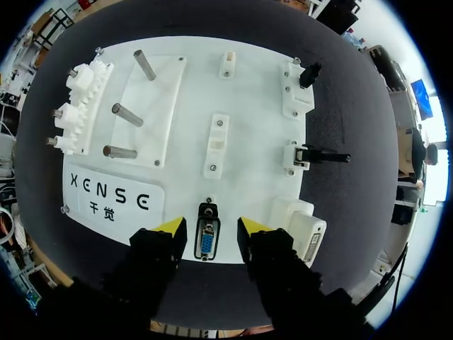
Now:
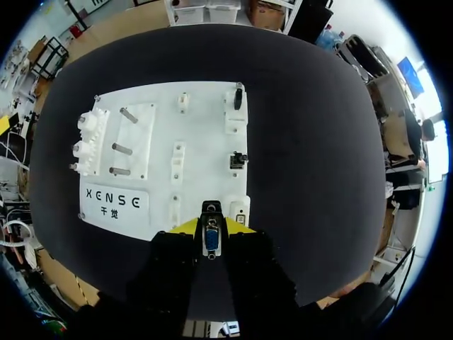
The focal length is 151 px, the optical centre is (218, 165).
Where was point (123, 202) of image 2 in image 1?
[123, 200]
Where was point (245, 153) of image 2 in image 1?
[303, 146]
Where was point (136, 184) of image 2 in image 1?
[145, 174]
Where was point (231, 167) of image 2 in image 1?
[294, 163]
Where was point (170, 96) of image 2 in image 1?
[208, 52]
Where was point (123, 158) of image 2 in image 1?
[128, 130]
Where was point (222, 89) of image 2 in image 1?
[277, 61]
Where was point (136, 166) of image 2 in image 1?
[148, 146]
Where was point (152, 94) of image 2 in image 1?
[181, 47]
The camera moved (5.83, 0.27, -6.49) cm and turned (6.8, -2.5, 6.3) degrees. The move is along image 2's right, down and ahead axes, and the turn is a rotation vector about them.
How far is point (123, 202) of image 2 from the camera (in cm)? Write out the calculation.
Same point in image 1: (123, 200)
Lens distortion: too large to triangulate
Estimated depth ≈ 18.9 cm
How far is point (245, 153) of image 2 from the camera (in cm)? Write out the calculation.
Same point in image 1: (303, 146)
Lens distortion: too large to triangulate
Estimated depth ≈ 20.5 cm
